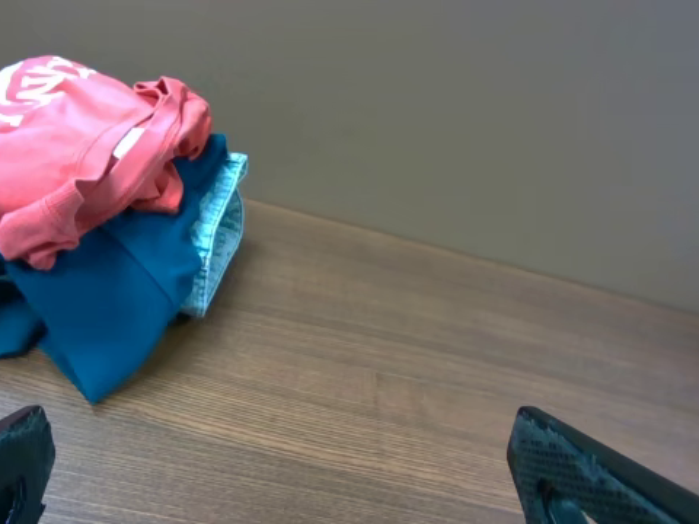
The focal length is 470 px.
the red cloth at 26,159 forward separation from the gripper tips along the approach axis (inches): 8
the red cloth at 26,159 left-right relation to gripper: left
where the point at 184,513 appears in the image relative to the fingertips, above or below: below
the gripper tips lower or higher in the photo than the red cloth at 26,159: lower
